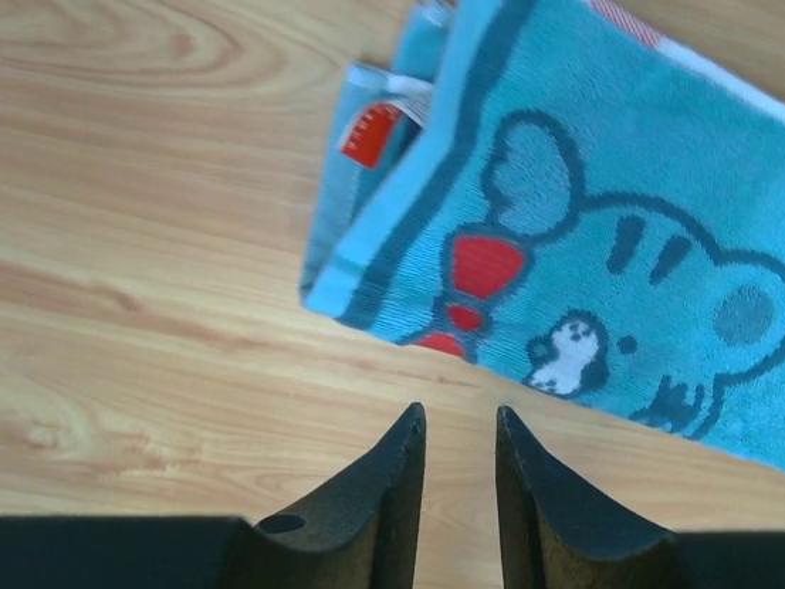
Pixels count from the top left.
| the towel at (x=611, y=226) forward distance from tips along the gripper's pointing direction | 93 millimetres |
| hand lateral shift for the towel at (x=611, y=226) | right 58 millimetres |
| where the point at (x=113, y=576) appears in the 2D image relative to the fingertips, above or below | below |
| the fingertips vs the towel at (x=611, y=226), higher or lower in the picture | lower |
